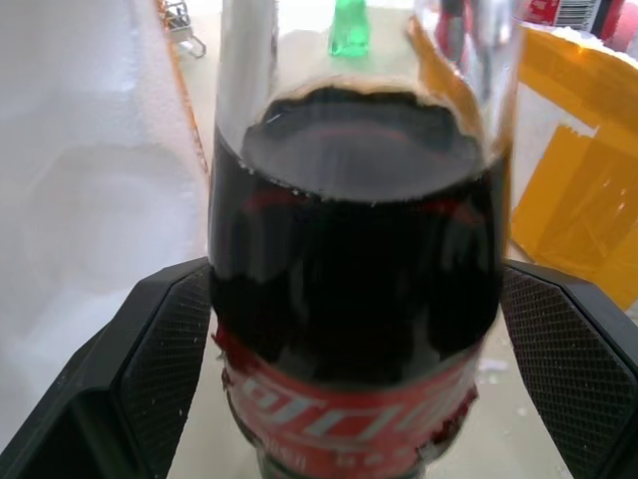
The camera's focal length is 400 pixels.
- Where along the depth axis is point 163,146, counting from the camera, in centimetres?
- 16.7 cm
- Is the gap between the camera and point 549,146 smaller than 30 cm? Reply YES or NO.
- YES
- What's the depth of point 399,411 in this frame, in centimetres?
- 6.5 cm
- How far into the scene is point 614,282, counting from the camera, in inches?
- 6.5 in
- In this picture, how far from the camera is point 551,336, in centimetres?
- 7.4 cm
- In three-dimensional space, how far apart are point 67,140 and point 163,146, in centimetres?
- 4.0 cm
